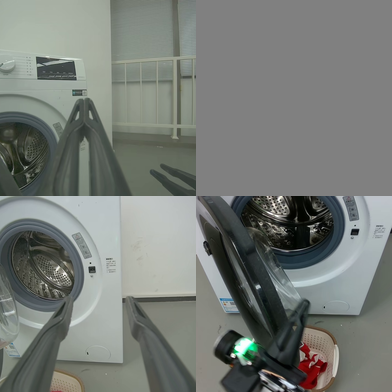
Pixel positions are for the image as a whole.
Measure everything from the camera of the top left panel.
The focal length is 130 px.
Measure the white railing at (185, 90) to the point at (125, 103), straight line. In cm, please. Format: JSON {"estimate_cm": 77.2}
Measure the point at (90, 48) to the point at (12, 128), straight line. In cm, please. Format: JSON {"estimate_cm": 90.8}
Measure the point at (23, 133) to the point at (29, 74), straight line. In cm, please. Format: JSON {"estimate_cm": 50.6}
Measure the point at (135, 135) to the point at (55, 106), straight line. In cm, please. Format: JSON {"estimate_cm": 173.8}
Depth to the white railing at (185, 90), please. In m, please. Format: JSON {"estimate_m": 1.694}
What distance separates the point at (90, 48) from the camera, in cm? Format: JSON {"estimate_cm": 122.6}
